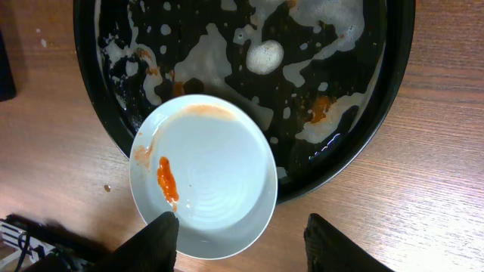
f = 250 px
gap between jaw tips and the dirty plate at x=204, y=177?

20.4 cm in a straight line.

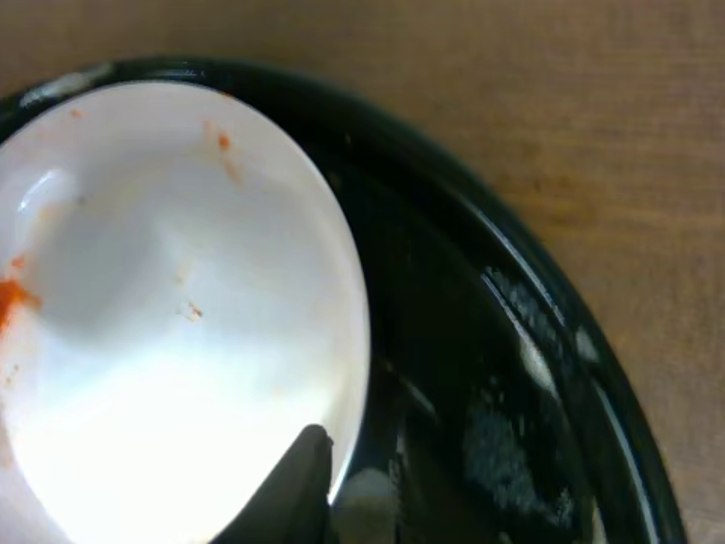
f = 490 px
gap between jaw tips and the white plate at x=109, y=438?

12.7 cm in a straight line.

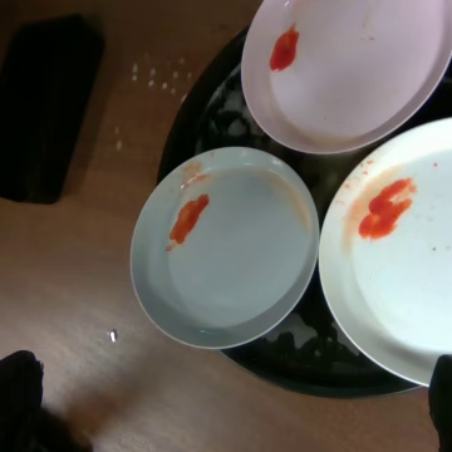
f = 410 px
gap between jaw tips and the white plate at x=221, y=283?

28.8 cm in a straight line.

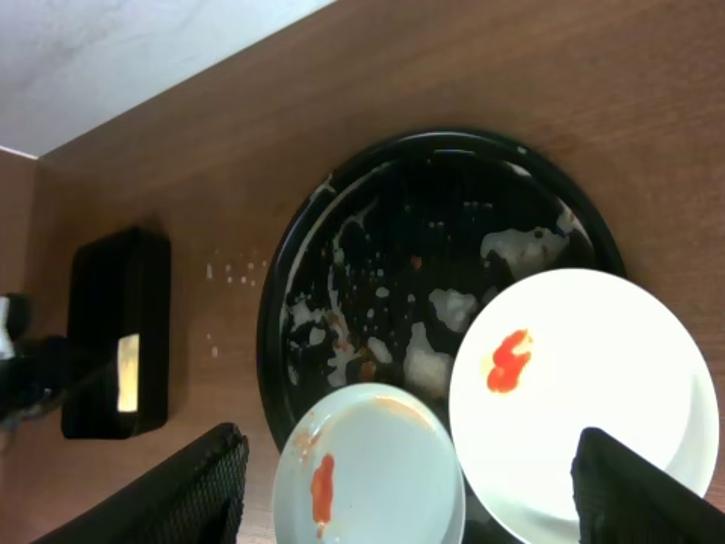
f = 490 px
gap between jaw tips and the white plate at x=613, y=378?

28.2 cm in a straight line.

